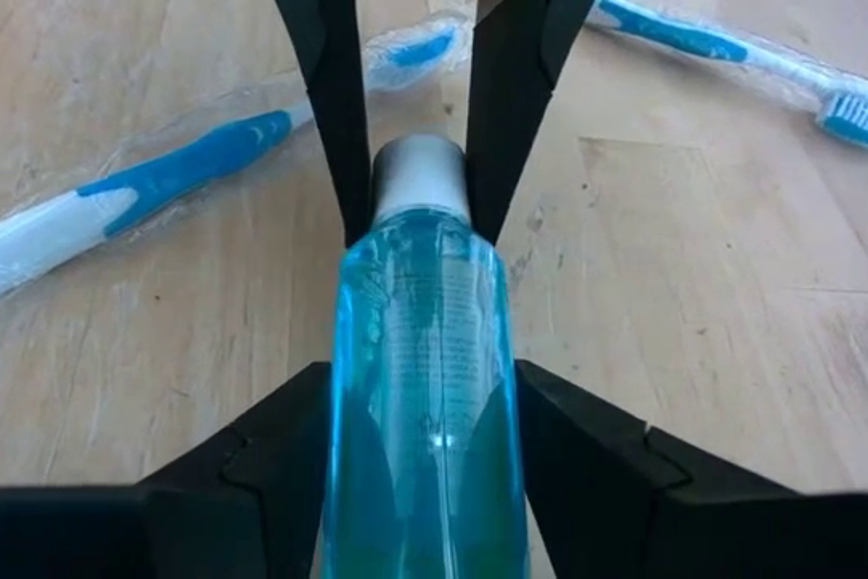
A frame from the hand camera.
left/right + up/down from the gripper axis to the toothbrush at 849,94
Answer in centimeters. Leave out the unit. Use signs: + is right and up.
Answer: [16.9, 5.7]
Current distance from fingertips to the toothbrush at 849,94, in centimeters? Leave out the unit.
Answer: 21.1
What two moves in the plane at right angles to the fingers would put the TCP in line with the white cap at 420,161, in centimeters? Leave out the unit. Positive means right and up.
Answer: [0.1, 4.3]
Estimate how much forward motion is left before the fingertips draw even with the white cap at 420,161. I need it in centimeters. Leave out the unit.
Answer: 1.7
